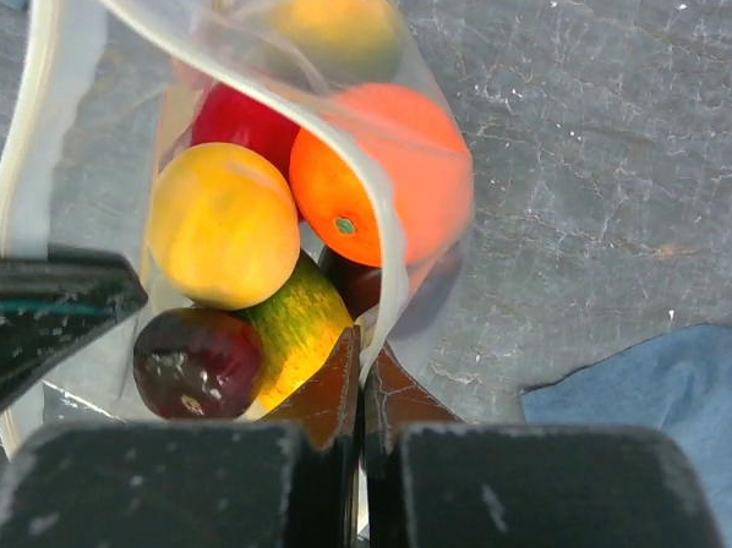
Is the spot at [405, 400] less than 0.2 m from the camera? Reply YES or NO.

YES.

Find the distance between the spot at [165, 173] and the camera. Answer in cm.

Roughly 17.5 cm.

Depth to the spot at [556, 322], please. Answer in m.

Roughly 0.421 m.

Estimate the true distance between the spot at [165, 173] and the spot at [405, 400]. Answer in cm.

Roughly 13.2 cm.

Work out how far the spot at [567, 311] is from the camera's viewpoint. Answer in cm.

Roughly 42.0 cm.

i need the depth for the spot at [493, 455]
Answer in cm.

Roughly 3.3 cm.

